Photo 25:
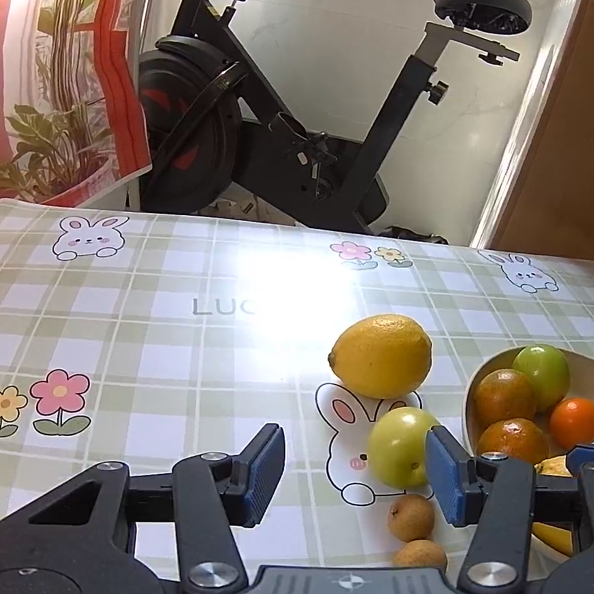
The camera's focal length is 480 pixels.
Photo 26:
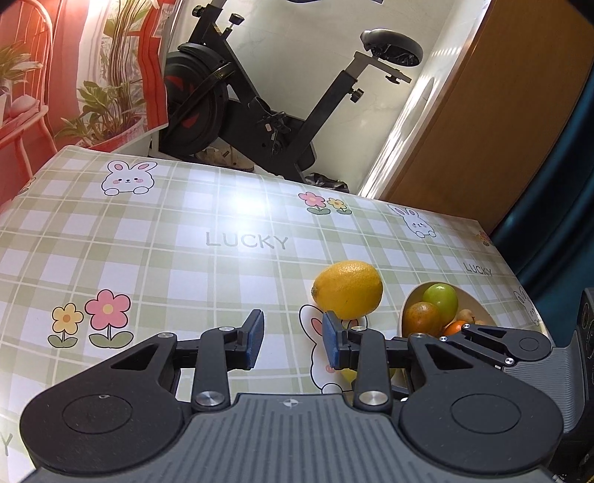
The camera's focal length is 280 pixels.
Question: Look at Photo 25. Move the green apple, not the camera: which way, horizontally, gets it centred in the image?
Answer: left

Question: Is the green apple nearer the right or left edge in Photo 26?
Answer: right

